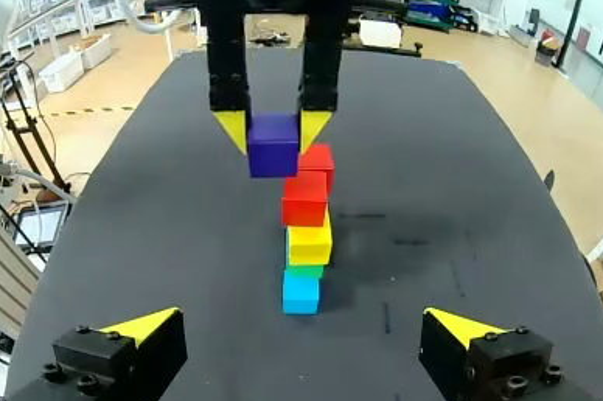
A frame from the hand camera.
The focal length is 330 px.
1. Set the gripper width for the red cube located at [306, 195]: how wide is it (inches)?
Probably around 1.2 inches.
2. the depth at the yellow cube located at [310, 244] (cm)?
23.5 centimetres from the camera.
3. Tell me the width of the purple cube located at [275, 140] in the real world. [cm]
About 3.0 centimetres.
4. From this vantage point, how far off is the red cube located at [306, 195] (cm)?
About 22.6 centimetres from the camera.
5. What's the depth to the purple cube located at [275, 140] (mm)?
Approximately 191 millimetres.
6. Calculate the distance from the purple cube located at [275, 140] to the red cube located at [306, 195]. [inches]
Roughly 2.0 inches.
